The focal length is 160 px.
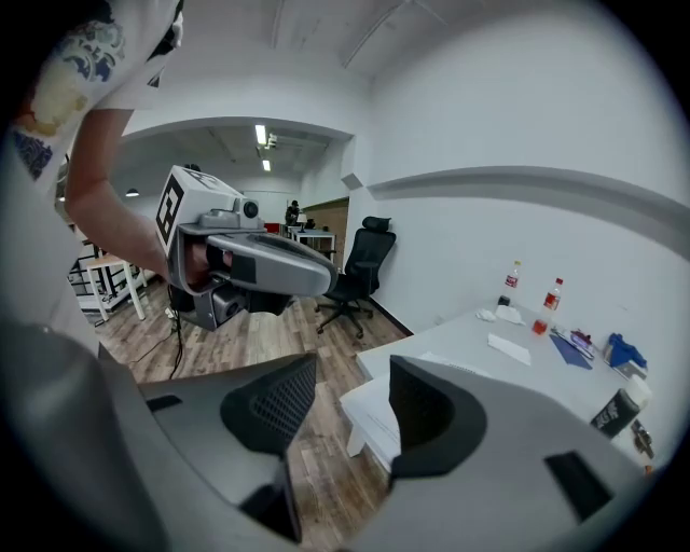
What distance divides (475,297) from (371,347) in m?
0.942

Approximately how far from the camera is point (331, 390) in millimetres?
973

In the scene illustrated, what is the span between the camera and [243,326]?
146.0cm

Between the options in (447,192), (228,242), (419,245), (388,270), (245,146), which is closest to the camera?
(228,242)

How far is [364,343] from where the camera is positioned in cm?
145.0

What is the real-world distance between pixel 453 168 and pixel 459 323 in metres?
0.999

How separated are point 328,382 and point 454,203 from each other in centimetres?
158.2

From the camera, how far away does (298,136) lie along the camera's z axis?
9.085ft

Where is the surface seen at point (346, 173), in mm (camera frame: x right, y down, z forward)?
(11, -1342, 1865)

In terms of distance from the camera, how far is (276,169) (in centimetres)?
466.5

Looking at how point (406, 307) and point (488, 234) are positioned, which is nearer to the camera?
point (488, 234)

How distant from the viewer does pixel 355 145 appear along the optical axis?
162.8 cm

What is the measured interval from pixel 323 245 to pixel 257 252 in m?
3.845

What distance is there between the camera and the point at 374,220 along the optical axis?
169.5cm

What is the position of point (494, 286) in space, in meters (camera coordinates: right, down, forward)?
(0.928, 0.045, 0.819)

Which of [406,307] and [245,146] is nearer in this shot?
[406,307]

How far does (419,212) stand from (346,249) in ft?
4.076

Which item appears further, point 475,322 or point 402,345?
point 475,322

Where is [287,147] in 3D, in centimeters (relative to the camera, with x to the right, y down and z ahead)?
(-150.8, -340.9, 343.5)

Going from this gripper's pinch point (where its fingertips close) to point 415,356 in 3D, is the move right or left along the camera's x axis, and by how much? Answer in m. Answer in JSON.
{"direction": "right", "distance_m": 0.180}

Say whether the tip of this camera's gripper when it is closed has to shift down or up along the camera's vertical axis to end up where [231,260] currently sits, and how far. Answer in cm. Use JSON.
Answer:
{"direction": "up", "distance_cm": 6.8}

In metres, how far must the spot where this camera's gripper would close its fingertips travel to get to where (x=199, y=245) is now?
0.146

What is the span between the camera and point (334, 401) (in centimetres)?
89.7

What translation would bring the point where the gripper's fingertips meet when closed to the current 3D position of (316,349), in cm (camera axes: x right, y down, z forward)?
(-24.3, 55.2, 121.8)

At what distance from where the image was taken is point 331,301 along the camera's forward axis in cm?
213.1

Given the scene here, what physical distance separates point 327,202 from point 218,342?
10.450ft

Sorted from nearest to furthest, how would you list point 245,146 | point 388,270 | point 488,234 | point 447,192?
1. point 488,234
2. point 447,192
3. point 388,270
4. point 245,146
